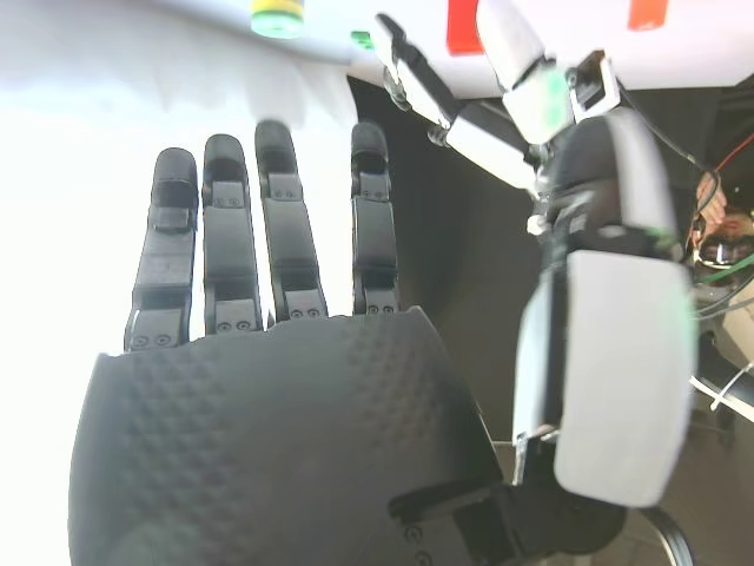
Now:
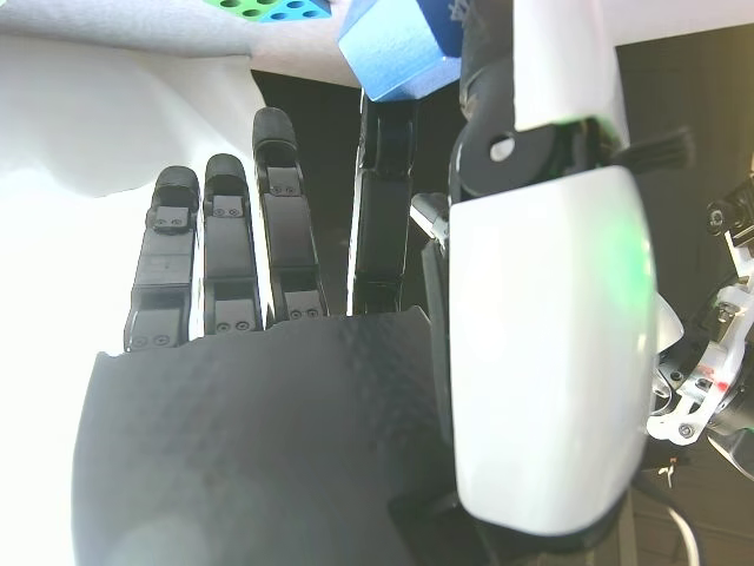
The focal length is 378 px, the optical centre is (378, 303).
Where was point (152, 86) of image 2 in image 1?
[296, 77]
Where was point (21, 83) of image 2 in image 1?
[241, 64]
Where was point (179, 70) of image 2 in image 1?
[310, 70]
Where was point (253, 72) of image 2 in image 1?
[349, 78]
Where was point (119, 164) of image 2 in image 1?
[277, 118]
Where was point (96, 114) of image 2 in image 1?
[270, 88]
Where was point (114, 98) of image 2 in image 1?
[278, 81]
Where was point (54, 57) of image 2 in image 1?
[255, 53]
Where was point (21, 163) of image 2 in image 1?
[237, 107]
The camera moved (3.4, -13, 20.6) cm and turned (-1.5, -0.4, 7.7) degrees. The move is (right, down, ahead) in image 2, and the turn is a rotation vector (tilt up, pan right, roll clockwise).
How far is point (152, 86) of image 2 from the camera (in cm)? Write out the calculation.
In image 1: (296, 77)
Lens distortion: too large to triangulate
Estimated depth ≈ 29.8 cm
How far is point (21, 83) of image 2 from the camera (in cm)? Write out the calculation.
In image 1: (241, 64)
Lens distortion: too large to triangulate
Estimated depth ≈ 22.9 cm
